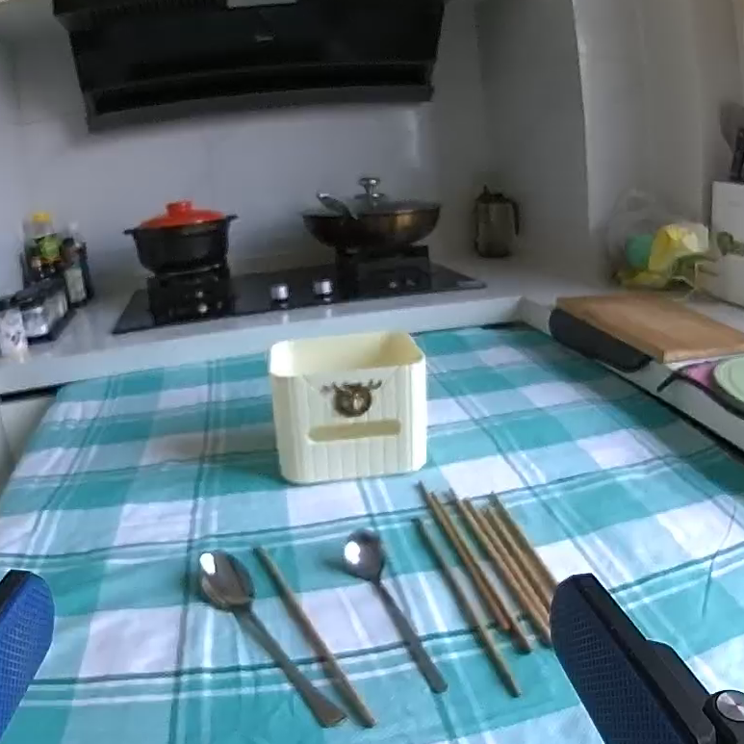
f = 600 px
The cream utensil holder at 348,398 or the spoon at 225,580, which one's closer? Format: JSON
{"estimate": "spoon"}

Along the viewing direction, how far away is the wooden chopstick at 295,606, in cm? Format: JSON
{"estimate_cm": 45.5}

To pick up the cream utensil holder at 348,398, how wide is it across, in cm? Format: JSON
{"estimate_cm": 15.6}

